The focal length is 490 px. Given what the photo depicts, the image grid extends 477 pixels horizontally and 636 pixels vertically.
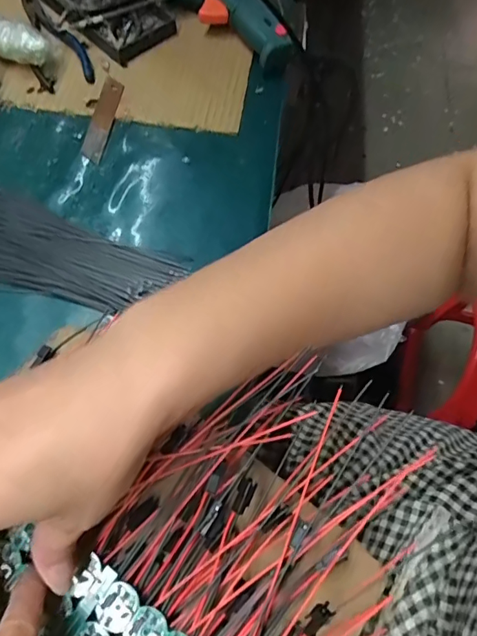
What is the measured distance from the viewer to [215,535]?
265 millimetres

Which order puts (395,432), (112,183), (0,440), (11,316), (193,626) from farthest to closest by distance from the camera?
(395,432), (112,183), (11,316), (193,626), (0,440)

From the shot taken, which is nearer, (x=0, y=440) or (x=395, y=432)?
(x=0, y=440)

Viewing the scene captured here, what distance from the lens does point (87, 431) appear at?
0.645ft

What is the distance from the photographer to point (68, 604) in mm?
253

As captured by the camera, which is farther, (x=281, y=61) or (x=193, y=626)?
(x=281, y=61)

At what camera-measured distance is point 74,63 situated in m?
0.451

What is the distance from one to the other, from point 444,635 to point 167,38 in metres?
0.535

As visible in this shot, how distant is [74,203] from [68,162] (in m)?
0.044

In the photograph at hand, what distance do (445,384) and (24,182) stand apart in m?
0.976

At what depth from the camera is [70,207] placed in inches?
15.22

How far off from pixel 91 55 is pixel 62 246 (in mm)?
222

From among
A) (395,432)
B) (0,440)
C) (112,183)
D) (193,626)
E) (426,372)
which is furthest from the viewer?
(426,372)

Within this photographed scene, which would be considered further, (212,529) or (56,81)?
(56,81)

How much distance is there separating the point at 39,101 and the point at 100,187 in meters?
0.117

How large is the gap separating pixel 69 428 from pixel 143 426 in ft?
0.095

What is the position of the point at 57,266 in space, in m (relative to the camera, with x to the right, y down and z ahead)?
(-0.130, -0.037, 0.351)

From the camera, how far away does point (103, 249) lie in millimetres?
363

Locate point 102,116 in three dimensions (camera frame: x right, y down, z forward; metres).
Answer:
(-0.119, -0.176, 0.428)

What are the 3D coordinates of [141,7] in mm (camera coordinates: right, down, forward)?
(-94, -302, 477)

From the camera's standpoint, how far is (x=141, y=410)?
0.656 feet

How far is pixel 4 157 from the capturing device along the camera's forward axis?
0.410m

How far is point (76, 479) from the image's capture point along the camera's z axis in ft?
0.641
